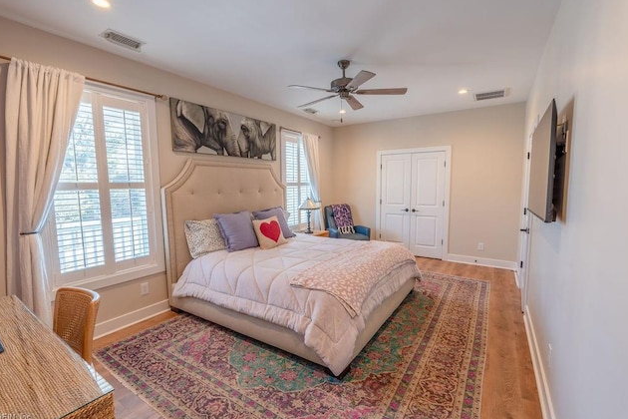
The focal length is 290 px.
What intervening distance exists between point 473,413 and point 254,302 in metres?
1.64

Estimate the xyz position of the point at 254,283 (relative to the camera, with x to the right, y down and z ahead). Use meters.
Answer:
(-0.49, 0.62, 2.38)

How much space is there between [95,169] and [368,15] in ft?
8.60

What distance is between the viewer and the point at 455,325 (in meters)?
2.75

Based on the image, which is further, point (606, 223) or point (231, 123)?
point (231, 123)

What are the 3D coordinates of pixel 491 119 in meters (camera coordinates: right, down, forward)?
(2.78, -1.41, 4.48)

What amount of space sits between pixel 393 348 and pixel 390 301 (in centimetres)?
46

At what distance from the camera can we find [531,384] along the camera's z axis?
195 centimetres

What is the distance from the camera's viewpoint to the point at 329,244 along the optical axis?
3384 millimetres

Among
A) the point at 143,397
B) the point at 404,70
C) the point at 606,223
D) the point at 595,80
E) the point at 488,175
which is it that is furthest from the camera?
the point at 488,175

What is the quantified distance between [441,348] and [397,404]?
0.81 metres

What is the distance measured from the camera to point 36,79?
7.09ft

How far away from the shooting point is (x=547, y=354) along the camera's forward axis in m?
1.82

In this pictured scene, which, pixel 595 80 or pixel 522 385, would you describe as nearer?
pixel 595 80

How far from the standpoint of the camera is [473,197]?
4.71m

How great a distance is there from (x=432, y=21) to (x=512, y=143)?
10.1ft

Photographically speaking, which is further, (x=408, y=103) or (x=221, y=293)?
(x=408, y=103)

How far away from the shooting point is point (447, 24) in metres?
2.20

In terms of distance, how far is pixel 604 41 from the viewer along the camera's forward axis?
112cm

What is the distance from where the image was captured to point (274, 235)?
338cm

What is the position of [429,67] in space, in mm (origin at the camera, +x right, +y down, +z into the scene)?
(1206, -1489, 3001)

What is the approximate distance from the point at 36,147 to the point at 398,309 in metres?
3.50

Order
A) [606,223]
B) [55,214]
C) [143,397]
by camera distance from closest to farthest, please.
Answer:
[606,223]
[143,397]
[55,214]
